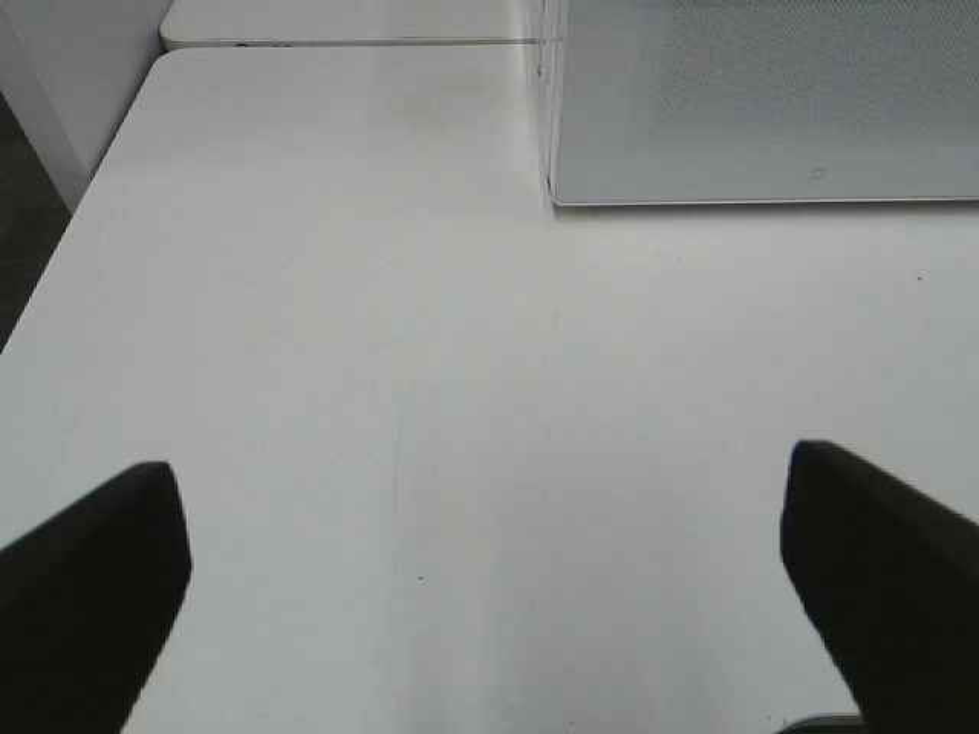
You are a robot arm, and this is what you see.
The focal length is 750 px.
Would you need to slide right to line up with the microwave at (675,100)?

Yes

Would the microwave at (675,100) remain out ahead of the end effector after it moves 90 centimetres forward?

No

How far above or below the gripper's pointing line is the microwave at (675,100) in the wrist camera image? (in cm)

The up/down offset of the microwave at (675,100) from the tool axis, in the end effector's frame, is 4.1 centimetres up.

